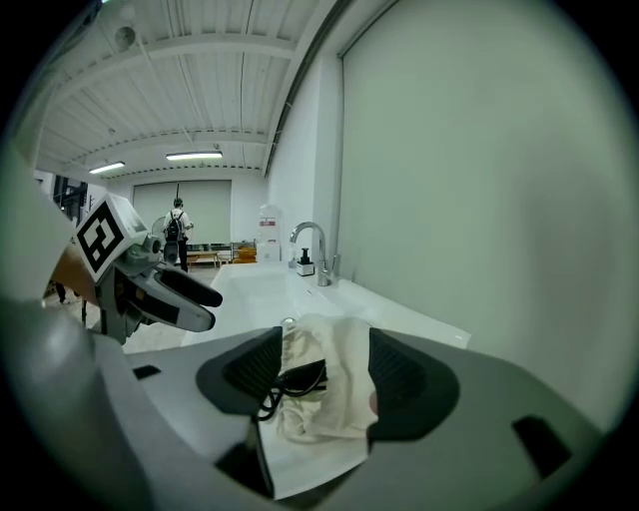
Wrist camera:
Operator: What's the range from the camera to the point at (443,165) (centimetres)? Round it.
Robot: About 34 centimetres.
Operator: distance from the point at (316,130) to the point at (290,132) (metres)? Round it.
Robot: About 1.04 metres apart.
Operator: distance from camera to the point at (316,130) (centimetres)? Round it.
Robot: Depth: 77 centimetres.
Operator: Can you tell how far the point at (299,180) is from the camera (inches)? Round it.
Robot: The camera is 43 inches from the point at (299,180).
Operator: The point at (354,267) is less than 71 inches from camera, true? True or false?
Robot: True.
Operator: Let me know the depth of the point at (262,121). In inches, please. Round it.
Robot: Around 79 inches.
